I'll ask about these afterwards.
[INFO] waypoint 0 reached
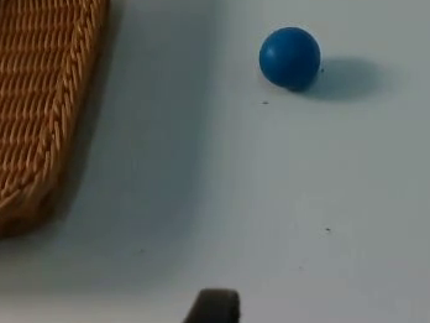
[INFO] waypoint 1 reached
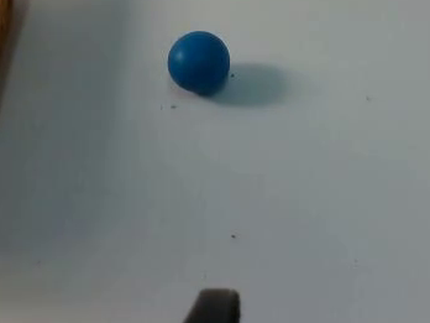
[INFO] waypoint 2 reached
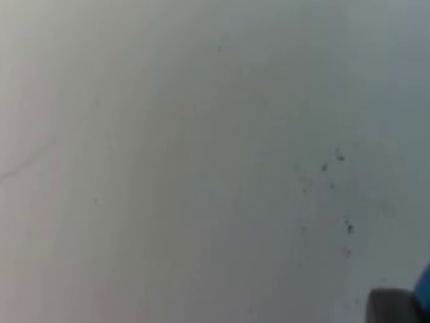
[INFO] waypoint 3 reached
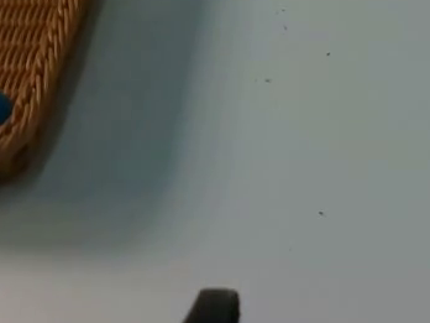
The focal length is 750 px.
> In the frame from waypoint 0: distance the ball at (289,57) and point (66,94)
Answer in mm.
150 mm.
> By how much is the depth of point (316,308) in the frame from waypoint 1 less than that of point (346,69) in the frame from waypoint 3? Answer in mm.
107 mm.
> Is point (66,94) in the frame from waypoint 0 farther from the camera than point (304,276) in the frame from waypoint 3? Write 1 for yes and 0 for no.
1
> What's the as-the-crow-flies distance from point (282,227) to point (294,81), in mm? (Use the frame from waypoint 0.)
111 mm.
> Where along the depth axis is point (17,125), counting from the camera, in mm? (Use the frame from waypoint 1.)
539 mm.
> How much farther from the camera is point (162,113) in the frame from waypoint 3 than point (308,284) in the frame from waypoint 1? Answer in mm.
93 mm.
